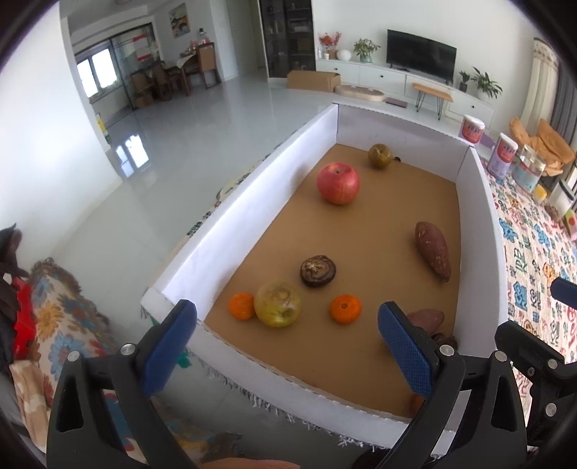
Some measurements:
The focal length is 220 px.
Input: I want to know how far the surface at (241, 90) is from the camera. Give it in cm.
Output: 275.2cm
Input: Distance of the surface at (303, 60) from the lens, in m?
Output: 2.361m
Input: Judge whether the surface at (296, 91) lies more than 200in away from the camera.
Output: no
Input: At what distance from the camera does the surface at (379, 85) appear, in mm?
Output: 2108mm
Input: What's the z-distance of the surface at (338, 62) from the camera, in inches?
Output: 83.8in
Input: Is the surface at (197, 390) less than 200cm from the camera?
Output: yes
